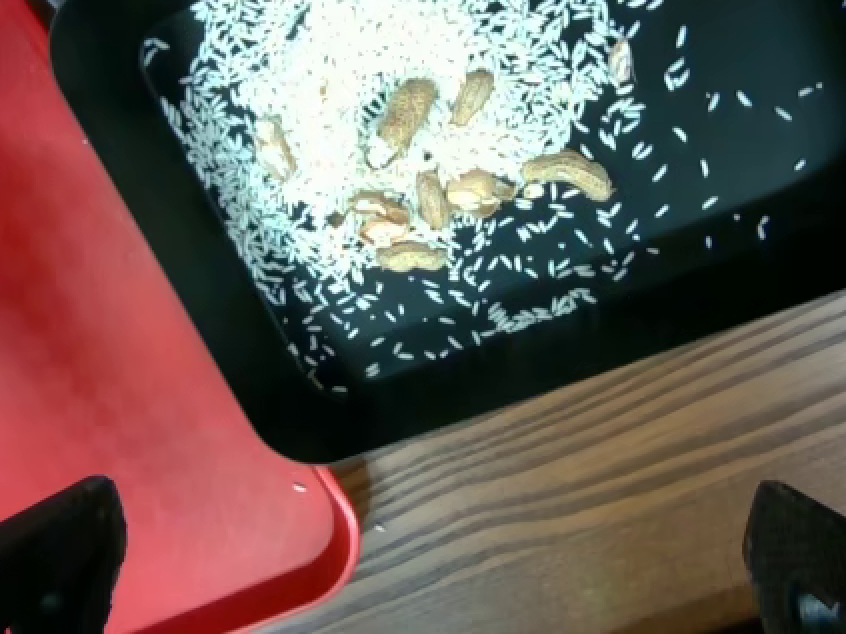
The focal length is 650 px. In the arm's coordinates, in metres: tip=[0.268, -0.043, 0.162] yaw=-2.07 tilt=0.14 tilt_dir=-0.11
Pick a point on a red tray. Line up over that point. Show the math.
Red tray: at (25, 381)
Spot straight below the gripper: (459, 234)
Gap right in the image ≈ -0.198 m
Gap up in the image ≈ -0.074 m
Image right, in the arm's axes = (cos(yaw), sin(yaw)) = (cos(-2.07), sin(-2.07)) = (-0.479, -0.878)
Image up, in the arm's axes = (-sin(yaw), cos(yaw)) = (0.878, -0.479)
Move = gap right × image right + gap up × image up = -0.198 × (-0.479, -0.878) + (-0.074) × (0.878, -0.479) = (0.030, 0.209) m
New position = tip + move = (0.268, -0.043) + (0.030, 0.209) = (0.298, 0.166) m
Length of the move = √(0.030² + 0.209²) = 0.211 m
Lined up before the move (within 0.02 m)? 0.211 ≥ 0.02, so no
